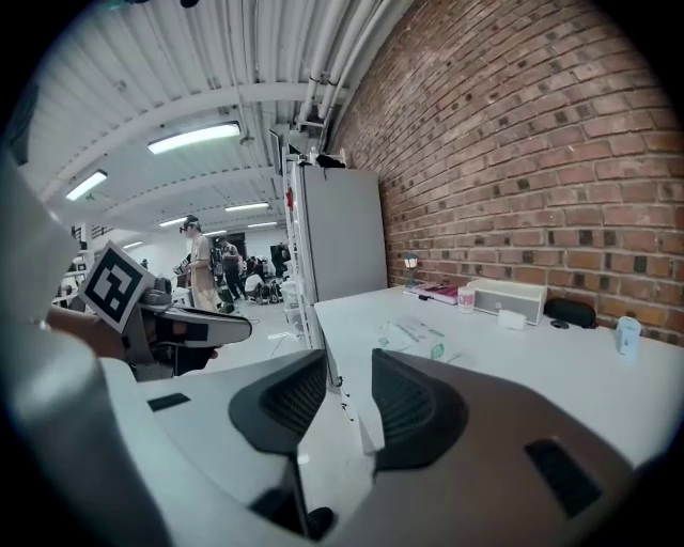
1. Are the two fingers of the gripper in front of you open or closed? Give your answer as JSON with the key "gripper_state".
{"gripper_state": "open"}
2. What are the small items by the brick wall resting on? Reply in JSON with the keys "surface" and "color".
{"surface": "table", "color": "white"}
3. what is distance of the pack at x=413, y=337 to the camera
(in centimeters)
30.6 cm
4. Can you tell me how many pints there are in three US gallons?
Three US gallons is 24 US pints.
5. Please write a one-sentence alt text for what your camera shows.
A gripper with dark ribbed fingertips reaches toward a white table beside a brick wall, with people in a bright workspace behind.
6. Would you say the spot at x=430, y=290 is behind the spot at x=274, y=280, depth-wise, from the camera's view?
no
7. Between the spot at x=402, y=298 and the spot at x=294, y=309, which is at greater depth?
the spot at x=294, y=309
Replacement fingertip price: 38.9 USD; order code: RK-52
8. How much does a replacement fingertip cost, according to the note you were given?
38.9 USD
